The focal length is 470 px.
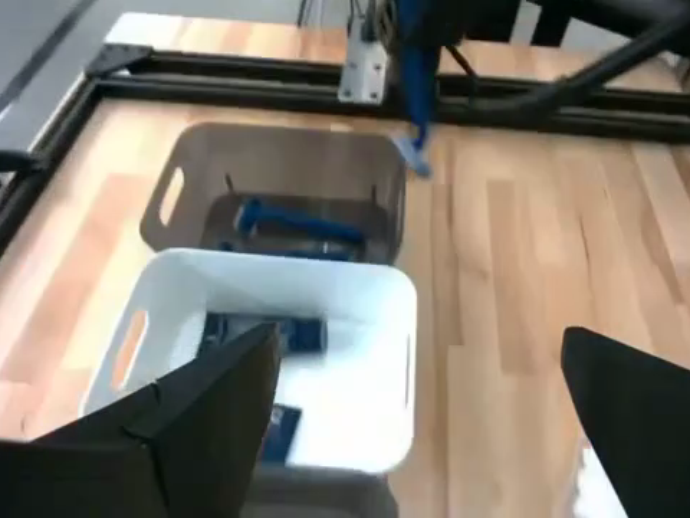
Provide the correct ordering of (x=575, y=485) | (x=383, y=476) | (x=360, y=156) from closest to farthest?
(x=383, y=476) < (x=575, y=485) < (x=360, y=156)

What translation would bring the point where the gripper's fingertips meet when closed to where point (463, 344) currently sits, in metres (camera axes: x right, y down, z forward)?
(0.082, 0.052, 0.276)

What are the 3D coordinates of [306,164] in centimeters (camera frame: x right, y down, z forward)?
(-3.9, -9.9, 49.6)

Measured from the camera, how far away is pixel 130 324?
32.2cm

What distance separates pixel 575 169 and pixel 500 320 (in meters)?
0.220

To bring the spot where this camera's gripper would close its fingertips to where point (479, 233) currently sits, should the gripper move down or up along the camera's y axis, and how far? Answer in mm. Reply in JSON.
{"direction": "up", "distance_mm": 45}

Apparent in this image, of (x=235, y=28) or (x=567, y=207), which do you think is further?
(x=235, y=28)

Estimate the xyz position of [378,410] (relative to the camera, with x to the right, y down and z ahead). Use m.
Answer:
(0.026, 0.116, 0.353)

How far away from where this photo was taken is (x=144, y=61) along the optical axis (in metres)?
0.577

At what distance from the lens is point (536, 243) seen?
0.442 meters

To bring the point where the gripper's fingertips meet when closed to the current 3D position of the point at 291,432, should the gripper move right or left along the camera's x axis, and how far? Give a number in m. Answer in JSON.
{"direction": "left", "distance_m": 0.057}

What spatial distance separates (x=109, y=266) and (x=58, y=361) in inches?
3.59

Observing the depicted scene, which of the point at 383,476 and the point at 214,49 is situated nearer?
the point at 383,476

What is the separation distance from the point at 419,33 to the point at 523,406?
0.370 metres

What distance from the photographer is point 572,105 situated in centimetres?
54.3

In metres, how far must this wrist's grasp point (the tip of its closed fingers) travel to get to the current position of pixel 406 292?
0.219

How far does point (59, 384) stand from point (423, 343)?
0.941 feet

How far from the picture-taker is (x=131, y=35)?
25.11 inches

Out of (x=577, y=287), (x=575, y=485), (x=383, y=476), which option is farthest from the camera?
(x=577, y=287)

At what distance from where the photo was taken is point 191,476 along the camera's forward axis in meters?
0.069

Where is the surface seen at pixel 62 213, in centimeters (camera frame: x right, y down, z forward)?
(-27.2, -4.4, 46.9)

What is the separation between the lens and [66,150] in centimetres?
51.6

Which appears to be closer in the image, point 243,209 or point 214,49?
point 243,209

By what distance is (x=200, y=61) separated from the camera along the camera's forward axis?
1.909 feet

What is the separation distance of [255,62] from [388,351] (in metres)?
0.405

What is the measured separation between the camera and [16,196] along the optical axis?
18.42 inches

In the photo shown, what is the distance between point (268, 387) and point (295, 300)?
11.02 inches
